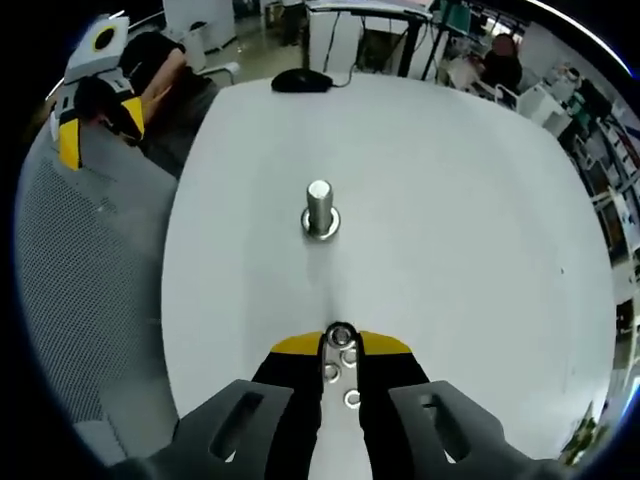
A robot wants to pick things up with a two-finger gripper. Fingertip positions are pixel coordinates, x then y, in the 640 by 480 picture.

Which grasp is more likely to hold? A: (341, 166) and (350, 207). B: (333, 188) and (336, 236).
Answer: B

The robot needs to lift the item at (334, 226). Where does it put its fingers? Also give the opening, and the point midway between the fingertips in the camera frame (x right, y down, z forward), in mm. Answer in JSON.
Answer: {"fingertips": [[294, 210], [343, 211]], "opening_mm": 41, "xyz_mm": [-11, -25, 175]}

